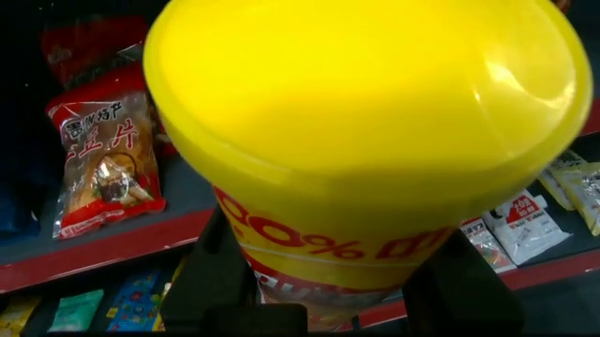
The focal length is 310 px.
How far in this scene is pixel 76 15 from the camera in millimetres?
522

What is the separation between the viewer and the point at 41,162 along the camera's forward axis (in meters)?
0.610

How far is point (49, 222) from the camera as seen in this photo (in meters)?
0.522

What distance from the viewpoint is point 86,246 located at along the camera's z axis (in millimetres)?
442

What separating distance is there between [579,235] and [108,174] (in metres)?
0.921

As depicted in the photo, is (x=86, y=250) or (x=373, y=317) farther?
(x=373, y=317)

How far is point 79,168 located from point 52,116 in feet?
0.426

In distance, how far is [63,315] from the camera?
0.877 meters

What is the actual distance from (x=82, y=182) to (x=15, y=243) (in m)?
0.169

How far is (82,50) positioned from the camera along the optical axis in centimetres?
54.2

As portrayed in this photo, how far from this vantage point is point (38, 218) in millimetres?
543

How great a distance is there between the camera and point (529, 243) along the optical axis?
2.160 ft

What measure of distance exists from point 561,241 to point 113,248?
2.811ft

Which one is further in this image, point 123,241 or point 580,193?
point 580,193

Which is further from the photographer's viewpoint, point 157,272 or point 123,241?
point 157,272

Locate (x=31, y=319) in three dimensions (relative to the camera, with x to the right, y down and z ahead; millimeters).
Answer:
(-781, 418, 890)

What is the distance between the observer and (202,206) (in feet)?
1.377

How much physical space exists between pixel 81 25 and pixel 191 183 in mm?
354

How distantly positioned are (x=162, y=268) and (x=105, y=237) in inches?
19.56

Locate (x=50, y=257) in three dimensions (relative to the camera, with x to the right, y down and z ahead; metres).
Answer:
(-0.370, 0.122, 0.451)

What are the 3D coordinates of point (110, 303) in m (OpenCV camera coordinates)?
(-0.534, 0.360, 0.856)
